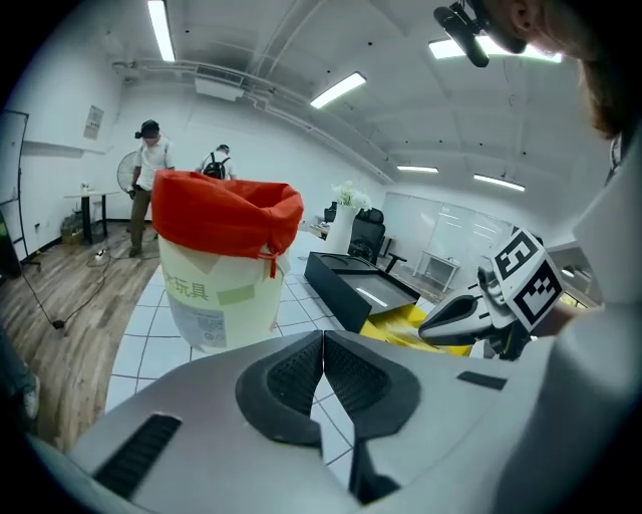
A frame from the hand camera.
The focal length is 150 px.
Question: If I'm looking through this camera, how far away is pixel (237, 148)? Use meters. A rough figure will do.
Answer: ~2.6m.

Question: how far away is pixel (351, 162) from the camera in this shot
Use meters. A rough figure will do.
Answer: ~4.1m.

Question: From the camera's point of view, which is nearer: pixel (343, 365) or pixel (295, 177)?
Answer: Pixel (343, 365).

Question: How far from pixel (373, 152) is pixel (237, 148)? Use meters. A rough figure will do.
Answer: ~3.8m.

